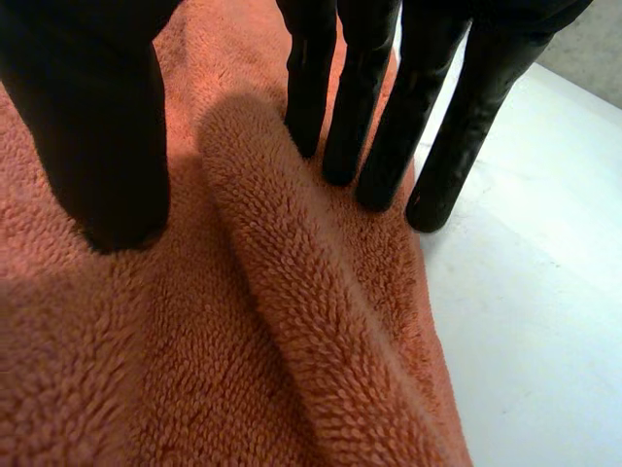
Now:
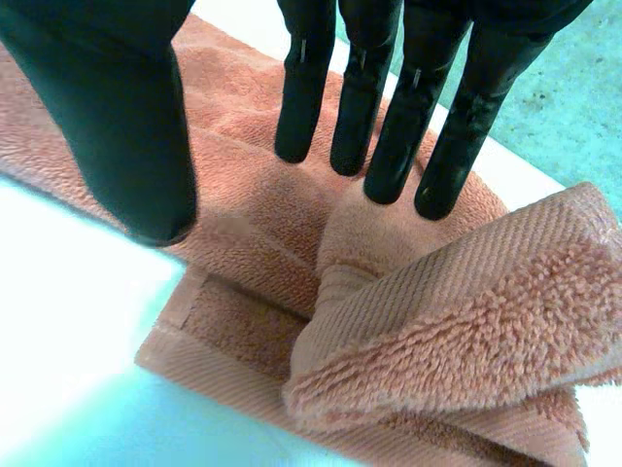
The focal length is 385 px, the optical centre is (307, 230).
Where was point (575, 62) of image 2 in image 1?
out of view
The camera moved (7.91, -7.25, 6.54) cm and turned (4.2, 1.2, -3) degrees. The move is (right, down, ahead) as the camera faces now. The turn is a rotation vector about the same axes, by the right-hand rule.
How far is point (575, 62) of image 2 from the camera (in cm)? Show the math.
Same point in image 1: out of view, so can't triangulate
Estimated depth ≈ 47.2 cm
